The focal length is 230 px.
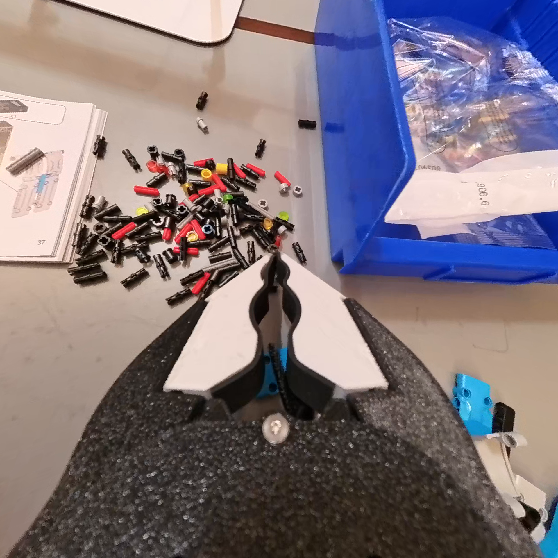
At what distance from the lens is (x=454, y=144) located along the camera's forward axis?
18.6 cm

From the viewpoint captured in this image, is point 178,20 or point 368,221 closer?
point 368,221

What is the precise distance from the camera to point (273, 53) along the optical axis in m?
0.236

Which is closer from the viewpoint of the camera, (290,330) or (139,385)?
(139,385)

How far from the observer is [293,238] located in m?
0.181

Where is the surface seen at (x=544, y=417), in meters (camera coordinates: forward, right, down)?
(0.173, 0.196, 0.102)

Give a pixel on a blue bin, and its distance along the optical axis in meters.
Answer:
(362, 151), 0.122 meters

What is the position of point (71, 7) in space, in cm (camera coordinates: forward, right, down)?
(20.7, -18.4, -24.0)

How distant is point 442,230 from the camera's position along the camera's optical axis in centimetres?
15.8

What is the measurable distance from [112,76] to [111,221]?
0.447 ft

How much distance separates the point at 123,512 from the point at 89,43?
31.8cm

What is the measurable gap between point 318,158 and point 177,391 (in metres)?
0.209

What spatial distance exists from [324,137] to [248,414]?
0.224m

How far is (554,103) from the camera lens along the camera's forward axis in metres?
0.189

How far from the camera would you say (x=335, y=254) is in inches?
6.70

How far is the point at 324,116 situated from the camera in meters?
0.207

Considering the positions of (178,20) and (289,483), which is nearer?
(289,483)

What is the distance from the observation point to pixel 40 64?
185 mm
